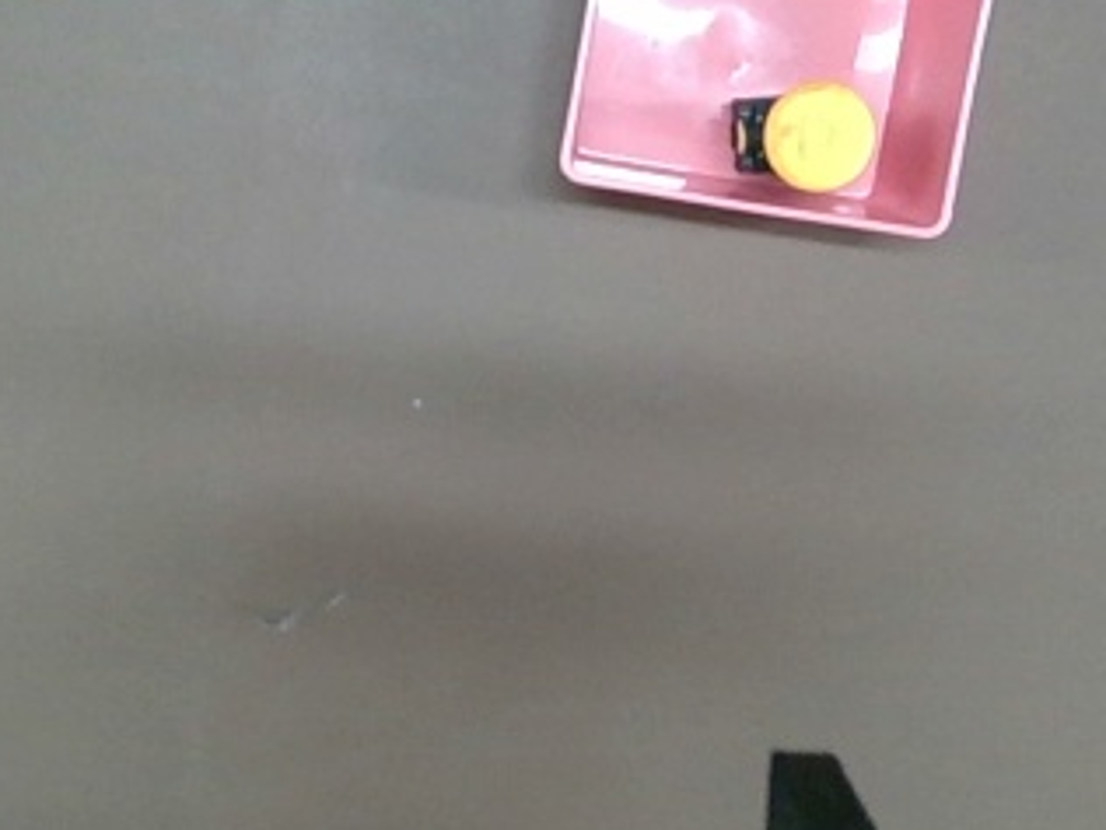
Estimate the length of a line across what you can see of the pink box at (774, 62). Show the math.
Physical size ≈ 15.3 cm
Edges: (583, 29), (972, 96)
Apparent size = √((972 − 583)² + (96 − 29)²) = 395 px
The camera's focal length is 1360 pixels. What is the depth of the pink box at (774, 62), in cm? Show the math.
Depth = focal length × physical size / apparent size = 1360 × 15.3 / 395 = 52.7 cm
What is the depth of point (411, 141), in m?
0.56
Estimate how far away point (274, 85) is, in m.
0.55
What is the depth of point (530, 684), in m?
0.58
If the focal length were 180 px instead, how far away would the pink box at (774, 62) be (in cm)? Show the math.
Depth = focal length × physical size / apparent size = 180 × 15.3 / 395 = 7.0 cm
